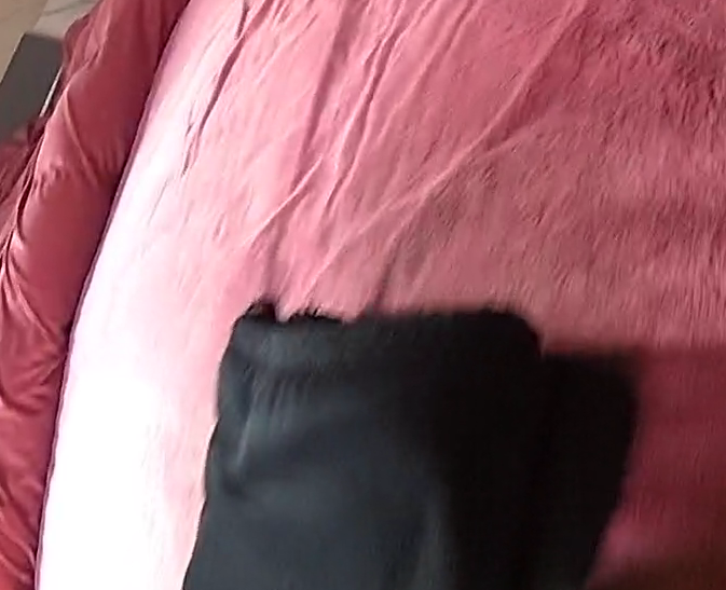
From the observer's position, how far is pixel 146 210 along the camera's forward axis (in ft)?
1.955

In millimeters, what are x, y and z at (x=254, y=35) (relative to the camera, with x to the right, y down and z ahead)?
(-77, -180, 430)

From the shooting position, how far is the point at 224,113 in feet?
1.370

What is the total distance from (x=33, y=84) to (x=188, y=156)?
5.713 feet

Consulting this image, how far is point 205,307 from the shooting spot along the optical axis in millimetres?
325

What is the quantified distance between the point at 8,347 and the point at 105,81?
508 mm

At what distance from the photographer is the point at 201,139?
458mm

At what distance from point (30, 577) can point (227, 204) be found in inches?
40.30

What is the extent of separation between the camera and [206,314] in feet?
1.048

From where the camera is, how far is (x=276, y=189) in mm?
281

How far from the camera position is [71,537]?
62.4 centimetres

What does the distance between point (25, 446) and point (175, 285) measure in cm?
86.0

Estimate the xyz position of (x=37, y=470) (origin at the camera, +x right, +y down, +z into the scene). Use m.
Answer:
(-0.589, 0.273, 1.064)

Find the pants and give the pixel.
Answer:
[370,519]

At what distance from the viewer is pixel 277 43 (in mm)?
365
